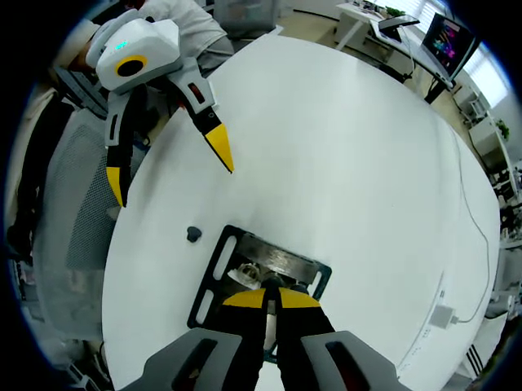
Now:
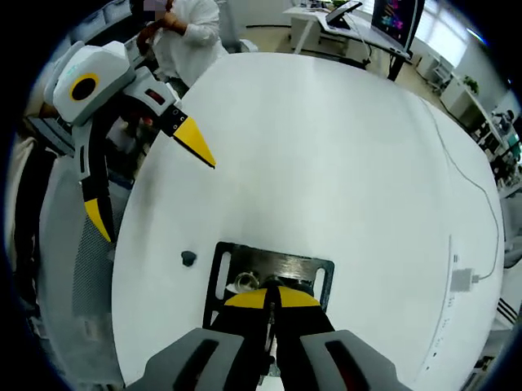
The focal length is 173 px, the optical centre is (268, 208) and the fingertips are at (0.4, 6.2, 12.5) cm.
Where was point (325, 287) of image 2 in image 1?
[319, 290]
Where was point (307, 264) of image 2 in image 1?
[307, 266]
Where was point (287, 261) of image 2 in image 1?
[288, 258]
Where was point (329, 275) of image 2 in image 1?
[325, 279]
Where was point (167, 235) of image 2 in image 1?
[175, 207]
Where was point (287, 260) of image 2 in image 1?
[288, 257]
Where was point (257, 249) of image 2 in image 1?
[262, 240]
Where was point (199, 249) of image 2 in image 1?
[206, 228]
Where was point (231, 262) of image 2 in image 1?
[235, 247]
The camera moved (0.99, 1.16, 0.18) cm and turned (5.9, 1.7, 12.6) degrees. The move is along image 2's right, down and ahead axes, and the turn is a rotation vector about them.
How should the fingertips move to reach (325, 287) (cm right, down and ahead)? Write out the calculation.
Same point in image 1: (319, 290)
Lens distortion: too large to triangulate
Depth by eye ≈ 17.0 cm
Right of the camera ≈ 6.3 cm
Down from the camera ≈ 8.8 cm
From the fingertips = (right, down, depth) − fingertips = (6.3, 8.8, 17.0) − (0.4, 6.2, 12.5) = (5.9, 2.6, 4.5) cm
Between the fingers? no
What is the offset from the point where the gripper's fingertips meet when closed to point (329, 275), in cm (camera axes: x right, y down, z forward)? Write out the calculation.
Same point in image 1: (325, 279)
Lens distortion: too large to triangulate
Depth by eye ≈ 17.4 cm
Right of the camera ≈ 6.8 cm
Down from the camera ≈ 7.5 cm
From the fingertips = (right, down, depth) − fingertips = (6.8, 7.5, 17.4) − (0.4, 6.2, 12.5) = (6.4, 1.3, 4.9) cm
Between the fingers? no
